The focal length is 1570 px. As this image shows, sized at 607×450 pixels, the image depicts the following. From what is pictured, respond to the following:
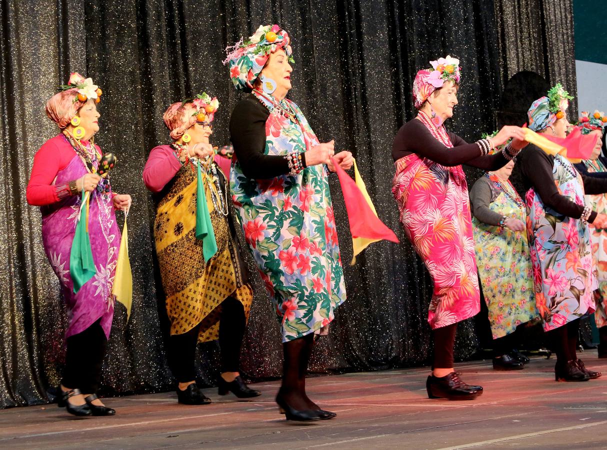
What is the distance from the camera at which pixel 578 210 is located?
25.1 feet

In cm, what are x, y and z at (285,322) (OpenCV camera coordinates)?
(-6, 34, 544)

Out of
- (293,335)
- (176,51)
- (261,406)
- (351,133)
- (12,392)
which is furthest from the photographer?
(351,133)

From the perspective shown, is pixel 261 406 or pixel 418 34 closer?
pixel 261 406

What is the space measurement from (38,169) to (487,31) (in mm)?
7270

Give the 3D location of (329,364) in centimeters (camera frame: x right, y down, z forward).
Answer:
(18, 97, 1101)

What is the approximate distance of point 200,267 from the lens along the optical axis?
7785 millimetres

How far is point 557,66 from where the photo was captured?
14.5 m

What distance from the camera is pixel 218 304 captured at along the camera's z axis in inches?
311

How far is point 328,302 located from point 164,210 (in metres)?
2.64

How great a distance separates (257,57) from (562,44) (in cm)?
929

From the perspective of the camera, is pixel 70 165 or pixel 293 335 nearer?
pixel 293 335

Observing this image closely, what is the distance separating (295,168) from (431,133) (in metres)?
1.58

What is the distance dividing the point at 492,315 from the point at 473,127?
3064 millimetres

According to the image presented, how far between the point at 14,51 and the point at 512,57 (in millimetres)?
6409

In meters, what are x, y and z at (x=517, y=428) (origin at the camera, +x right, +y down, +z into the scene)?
(0.61, 0.58, 4.52)

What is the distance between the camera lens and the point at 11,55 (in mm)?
8633

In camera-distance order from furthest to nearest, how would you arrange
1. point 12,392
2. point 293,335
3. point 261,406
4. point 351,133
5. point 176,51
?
point 351,133, point 176,51, point 12,392, point 261,406, point 293,335

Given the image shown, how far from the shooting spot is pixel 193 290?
776cm

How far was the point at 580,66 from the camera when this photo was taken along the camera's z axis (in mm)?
15000

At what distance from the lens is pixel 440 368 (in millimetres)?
6551

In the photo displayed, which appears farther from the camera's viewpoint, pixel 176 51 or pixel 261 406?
pixel 176 51

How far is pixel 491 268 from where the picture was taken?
10.7 m
